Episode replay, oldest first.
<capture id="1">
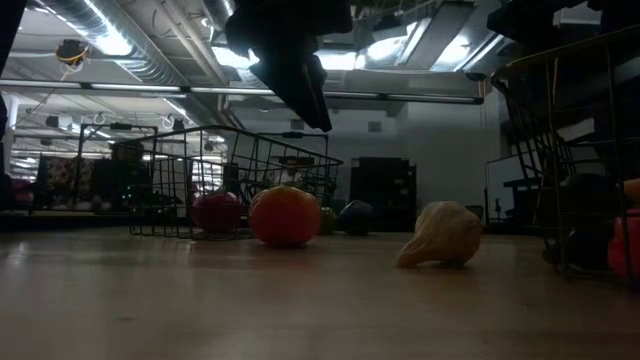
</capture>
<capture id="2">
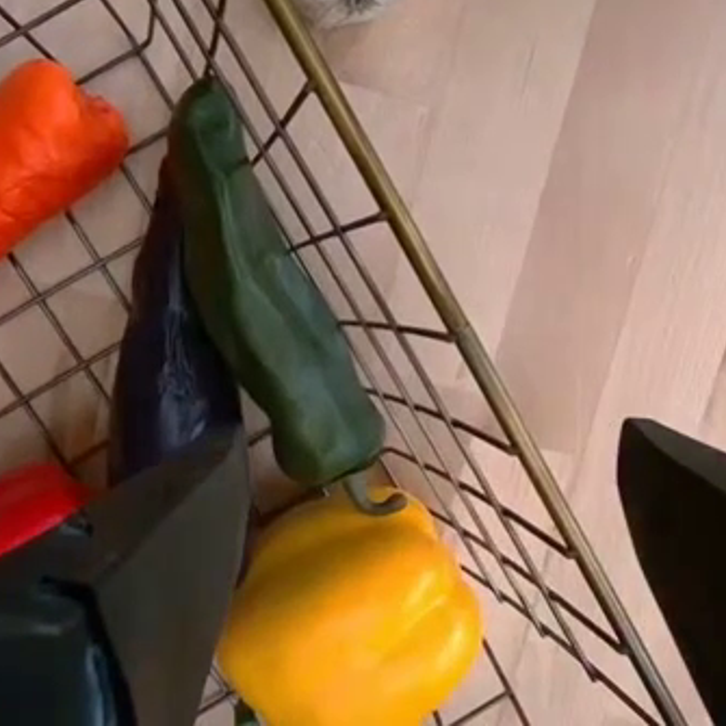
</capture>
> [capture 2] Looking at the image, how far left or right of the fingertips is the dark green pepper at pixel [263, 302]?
Left: 0.040 metres
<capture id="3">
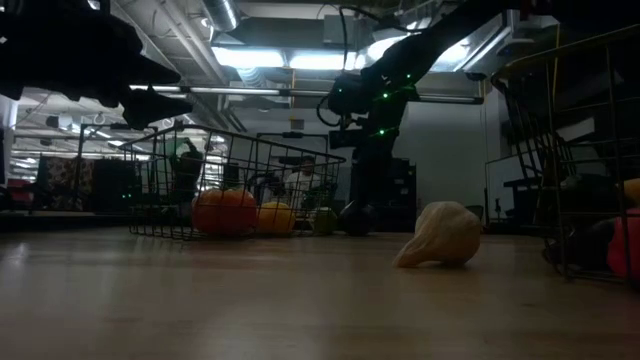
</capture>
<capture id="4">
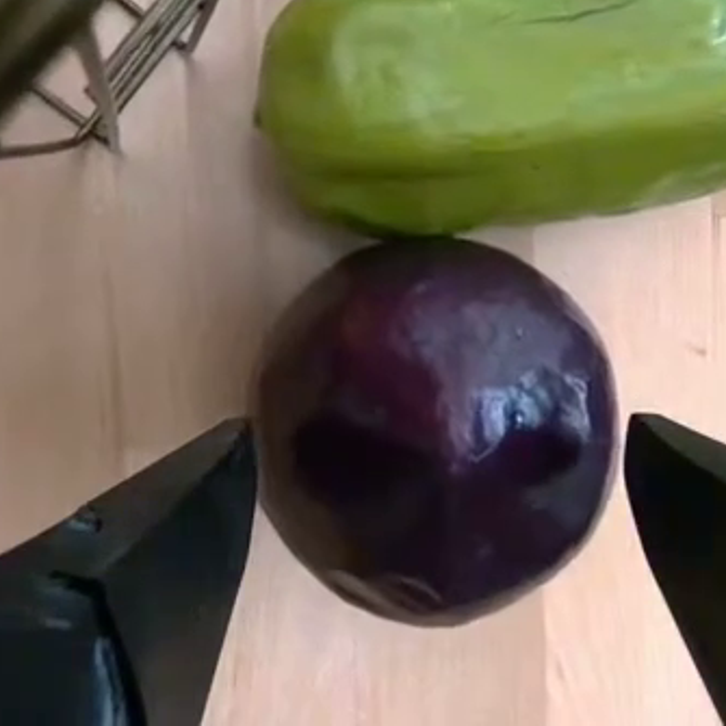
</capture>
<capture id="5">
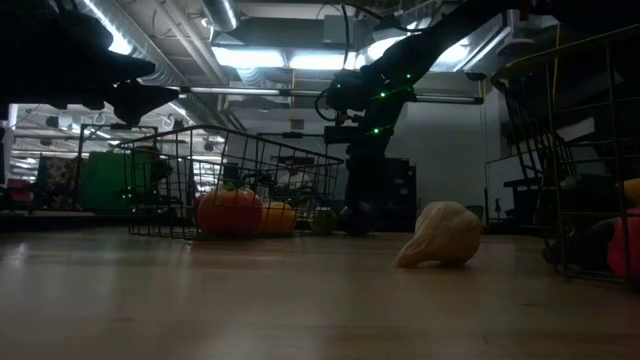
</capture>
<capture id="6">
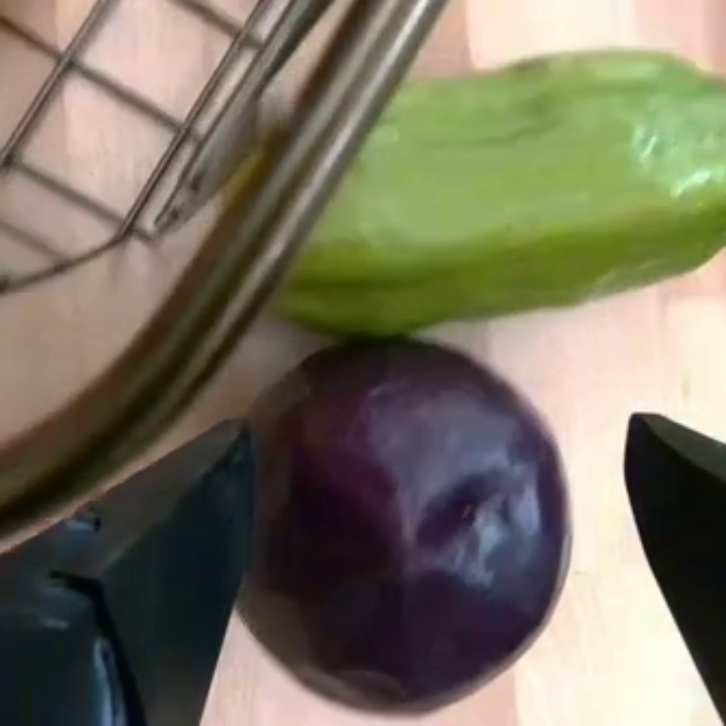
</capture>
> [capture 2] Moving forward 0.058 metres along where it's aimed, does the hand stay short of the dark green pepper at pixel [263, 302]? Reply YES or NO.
YES
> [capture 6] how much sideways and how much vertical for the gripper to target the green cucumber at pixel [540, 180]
Right: 0.020 metres, up: 0.038 metres
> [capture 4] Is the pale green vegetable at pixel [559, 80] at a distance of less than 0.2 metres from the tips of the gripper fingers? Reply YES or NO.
YES
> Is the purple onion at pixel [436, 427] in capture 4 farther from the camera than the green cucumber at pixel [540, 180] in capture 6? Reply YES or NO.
NO
